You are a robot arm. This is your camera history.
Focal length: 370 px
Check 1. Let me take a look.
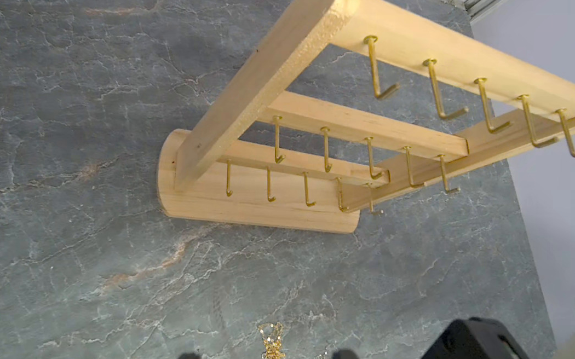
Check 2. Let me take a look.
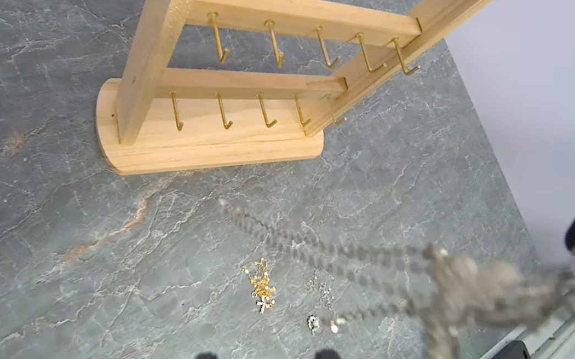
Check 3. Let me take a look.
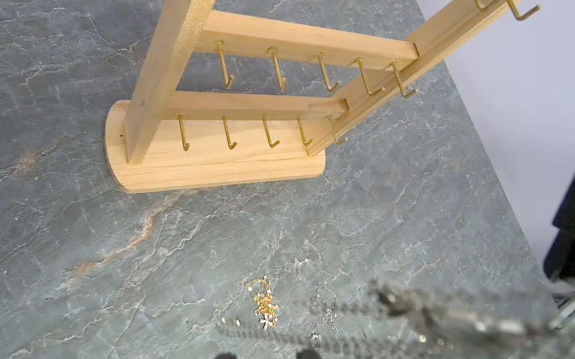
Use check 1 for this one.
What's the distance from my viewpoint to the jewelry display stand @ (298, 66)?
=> 18.7 cm or so.
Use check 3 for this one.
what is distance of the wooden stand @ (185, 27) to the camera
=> Roughly 19.5 cm.
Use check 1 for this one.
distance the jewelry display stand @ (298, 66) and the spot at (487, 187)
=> roughly 57.3 cm
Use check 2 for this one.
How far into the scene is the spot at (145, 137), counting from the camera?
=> Looks like 33.7 cm.
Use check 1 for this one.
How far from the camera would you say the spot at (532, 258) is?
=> Around 66.1 cm.
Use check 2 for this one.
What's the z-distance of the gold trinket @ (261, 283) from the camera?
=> 36.9 cm from the camera.
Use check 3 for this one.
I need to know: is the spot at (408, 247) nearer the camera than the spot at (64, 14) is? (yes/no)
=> no
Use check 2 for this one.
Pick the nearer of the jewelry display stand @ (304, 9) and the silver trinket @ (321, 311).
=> The jewelry display stand, I think.
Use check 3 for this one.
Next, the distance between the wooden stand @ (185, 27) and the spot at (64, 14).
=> I get 25.3 cm.
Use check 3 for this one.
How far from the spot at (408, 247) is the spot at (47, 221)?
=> Somewhere around 41.9 cm.
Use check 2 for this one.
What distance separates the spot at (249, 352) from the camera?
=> Roughly 34.4 cm from the viewpoint.
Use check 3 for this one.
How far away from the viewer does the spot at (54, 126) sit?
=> About 32.0 cm from the camera.
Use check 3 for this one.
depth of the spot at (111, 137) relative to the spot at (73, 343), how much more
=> About 5.3 cm further away.
